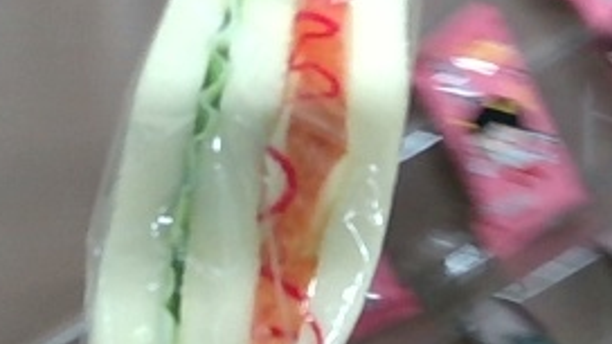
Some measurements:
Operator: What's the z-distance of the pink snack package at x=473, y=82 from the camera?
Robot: 44.8 centimetres
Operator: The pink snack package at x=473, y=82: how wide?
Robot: 5.3 centimetres
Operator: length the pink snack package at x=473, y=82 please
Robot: 11.9 centimetres
